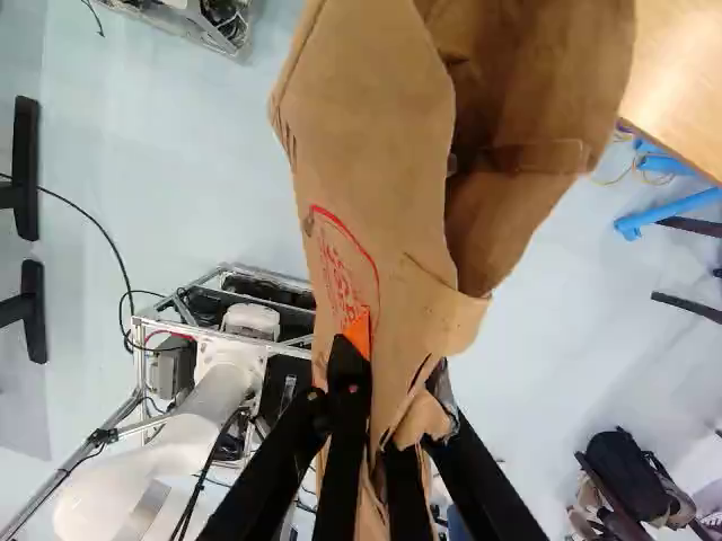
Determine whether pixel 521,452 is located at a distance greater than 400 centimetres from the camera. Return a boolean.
False

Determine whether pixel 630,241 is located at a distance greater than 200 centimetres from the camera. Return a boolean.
False

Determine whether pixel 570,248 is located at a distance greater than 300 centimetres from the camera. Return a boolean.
False

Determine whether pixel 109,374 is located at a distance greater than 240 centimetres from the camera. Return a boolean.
False

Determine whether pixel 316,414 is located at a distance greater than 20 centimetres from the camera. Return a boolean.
False

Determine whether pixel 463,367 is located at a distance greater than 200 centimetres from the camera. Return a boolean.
False

